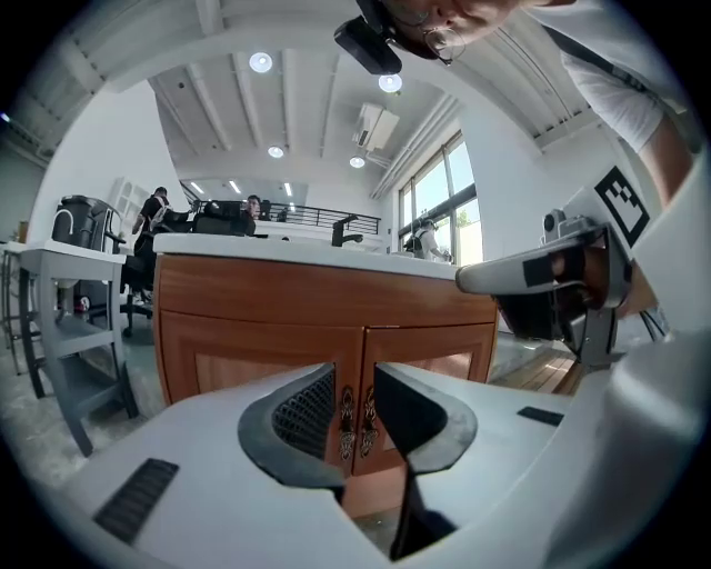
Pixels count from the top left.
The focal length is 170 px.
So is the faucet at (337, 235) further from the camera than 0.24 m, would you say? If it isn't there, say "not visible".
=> yes
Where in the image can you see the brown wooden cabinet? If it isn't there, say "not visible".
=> (278, 307)
